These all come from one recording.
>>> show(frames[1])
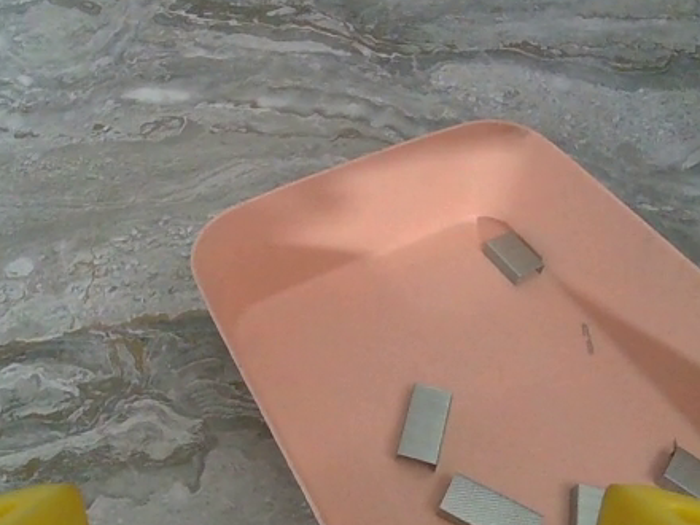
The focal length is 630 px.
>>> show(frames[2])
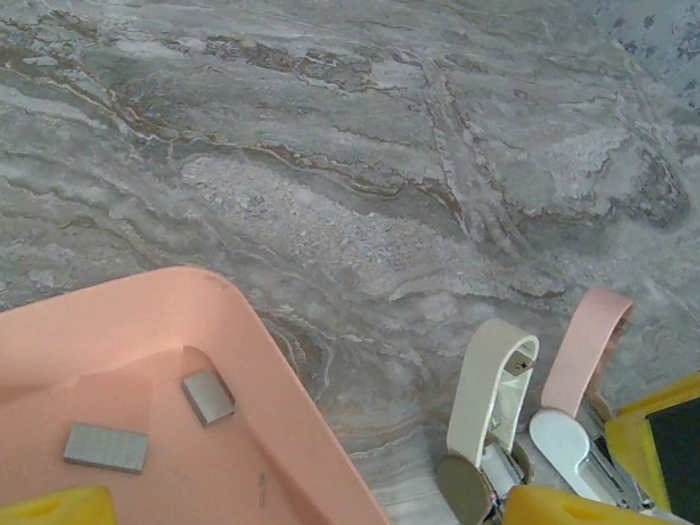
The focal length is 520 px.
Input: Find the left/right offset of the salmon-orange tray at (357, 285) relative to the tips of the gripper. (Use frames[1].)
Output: right by 6 millimeters
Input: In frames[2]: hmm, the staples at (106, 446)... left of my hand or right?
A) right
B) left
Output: B)
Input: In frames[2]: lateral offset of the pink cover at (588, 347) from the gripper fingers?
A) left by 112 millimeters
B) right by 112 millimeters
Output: B)
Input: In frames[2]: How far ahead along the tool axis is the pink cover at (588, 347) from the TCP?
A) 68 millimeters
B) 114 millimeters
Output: B)
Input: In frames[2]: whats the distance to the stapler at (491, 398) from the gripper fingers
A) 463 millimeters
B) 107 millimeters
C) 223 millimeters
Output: B)
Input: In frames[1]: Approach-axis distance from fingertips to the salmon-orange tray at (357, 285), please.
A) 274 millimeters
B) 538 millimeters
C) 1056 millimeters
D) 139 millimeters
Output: D)
